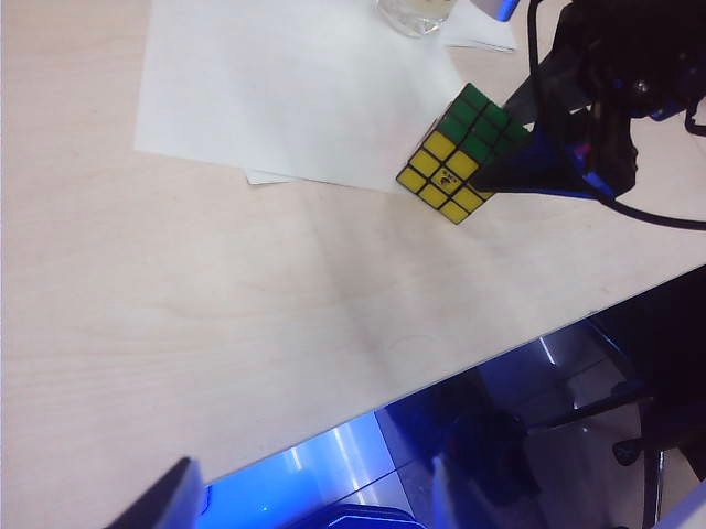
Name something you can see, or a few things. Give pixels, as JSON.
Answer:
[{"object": "clear glass vessel", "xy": [417, 14]}]

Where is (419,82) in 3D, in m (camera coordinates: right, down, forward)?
(0.046, -0.149, 0.407)

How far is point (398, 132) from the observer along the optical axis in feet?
1.239

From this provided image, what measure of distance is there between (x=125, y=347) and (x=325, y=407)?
108mm

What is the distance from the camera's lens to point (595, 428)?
1.310m

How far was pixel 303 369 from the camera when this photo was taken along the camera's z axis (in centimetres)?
28.1

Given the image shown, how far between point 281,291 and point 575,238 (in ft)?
0.831

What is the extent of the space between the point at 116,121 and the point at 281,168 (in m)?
0.098

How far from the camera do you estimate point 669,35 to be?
22.8 cm

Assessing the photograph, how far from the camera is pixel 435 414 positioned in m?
1.124

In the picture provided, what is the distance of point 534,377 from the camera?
128.6cm

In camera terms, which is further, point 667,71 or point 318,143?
point 318,143

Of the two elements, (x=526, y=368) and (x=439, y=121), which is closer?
(x=439, y=121)

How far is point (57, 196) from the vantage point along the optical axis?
10.40 inches

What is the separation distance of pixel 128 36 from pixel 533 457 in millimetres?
1208

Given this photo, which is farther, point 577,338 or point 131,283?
point 577,338

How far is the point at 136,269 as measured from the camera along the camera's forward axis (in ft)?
0.874

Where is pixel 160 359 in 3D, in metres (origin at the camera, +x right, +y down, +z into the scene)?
(-0.102, 0.048, 0.254)
